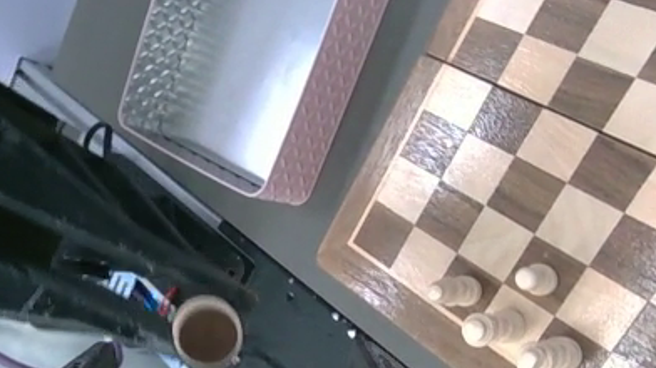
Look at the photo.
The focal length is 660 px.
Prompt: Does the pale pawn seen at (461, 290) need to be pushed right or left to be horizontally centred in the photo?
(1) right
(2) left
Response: (2) left

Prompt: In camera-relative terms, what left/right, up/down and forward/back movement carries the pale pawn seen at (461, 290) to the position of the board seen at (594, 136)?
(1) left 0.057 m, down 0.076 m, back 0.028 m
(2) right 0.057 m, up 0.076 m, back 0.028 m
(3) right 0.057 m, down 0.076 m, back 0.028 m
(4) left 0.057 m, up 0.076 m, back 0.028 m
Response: (2) right 0.057 m, up 0.076 m, back 0.028 m

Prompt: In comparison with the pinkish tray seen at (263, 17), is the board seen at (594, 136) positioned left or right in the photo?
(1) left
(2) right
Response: (2) right

